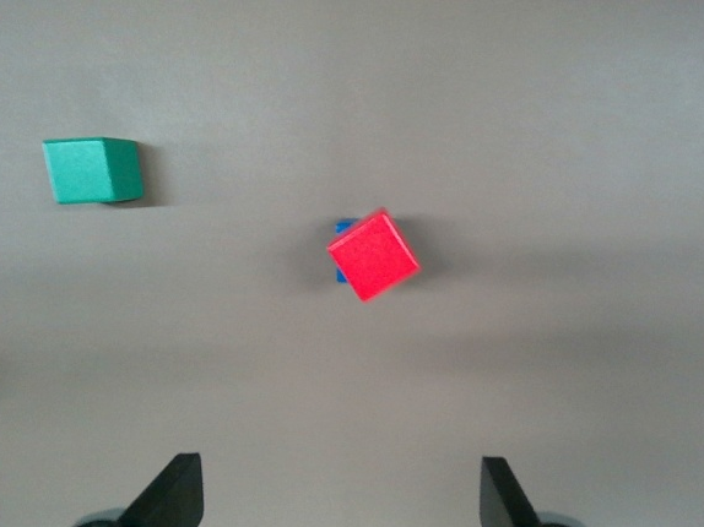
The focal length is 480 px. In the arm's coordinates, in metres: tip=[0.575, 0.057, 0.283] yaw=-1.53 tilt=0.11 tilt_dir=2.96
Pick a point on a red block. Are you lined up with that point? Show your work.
Red block: pixel (373, 256)
Spot straight below the gripper: (370, 292)
Gap right in the image ≈ 0.006 m
Gap up in the image ≈ 0.046 m
Image right, in the arm's axes = (cos(yaw), sin(yaw)) = (cos(-1.53), sin(-1.53)) = (0.041, -0.999)
Image up, in the arm's axes = (-sin(yaw), cos(yaw)) = (0.999, 0.041)
Move = gap right × image right + gap up × image up = 0.006 × (0.041, -0.999) + 0.046 × (0.999, 0.041) = (0.046, -0.004) m
Goal = tip + move = (0.575, 0.057) + (0.046, -0.004) = (0.621, 0.053) m
Length of the move = √(0.046² + (-0.004)²) = 0.046 m
Lined up (within 0.02 m)? 0.046 ≥ 0.02, so no
